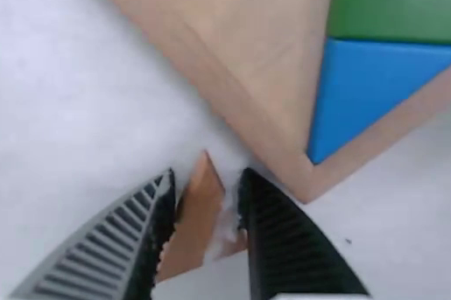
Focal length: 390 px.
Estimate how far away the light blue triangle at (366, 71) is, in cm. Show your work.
Real size ≈ 2.2 cm
Opposite edges: (342, 39), (393, 107)
Size in the image = sqrt((393 - 342)^2 + (107 - 39)^2) = 85 px
Distance = focal length * real size / size in the image = 390 * 2.2 / 85 = 10.1 cm
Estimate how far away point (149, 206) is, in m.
0.104
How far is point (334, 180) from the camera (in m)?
0.108
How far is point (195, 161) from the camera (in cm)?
11.4
